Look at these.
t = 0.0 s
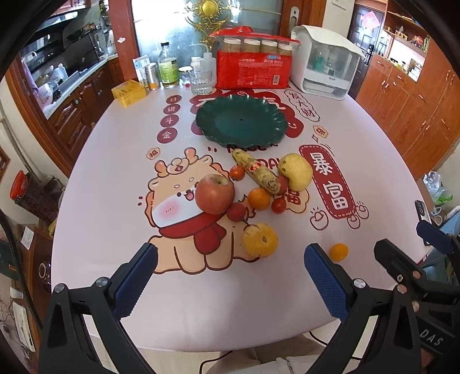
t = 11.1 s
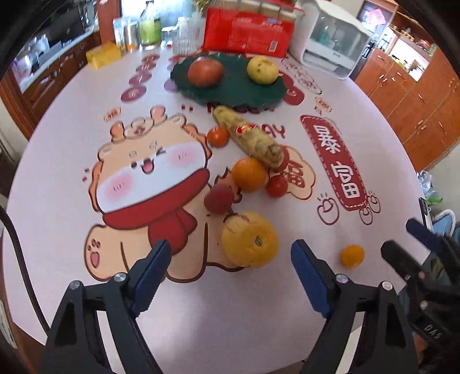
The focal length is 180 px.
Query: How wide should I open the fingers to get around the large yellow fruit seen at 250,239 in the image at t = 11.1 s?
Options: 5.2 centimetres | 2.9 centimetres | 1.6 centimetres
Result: 5.2 centimetres
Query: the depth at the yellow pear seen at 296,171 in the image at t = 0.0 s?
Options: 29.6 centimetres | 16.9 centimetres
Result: 29.6 centimetres
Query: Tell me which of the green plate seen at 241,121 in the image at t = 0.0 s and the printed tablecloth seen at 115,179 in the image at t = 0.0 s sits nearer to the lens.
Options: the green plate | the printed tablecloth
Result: the printed tablecloth
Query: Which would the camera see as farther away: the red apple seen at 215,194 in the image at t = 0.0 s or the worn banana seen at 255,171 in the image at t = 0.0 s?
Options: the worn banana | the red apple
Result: the worn banana
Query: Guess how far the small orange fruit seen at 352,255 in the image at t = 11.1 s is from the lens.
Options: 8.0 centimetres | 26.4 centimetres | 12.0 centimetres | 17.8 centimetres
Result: 17.8 centimetres
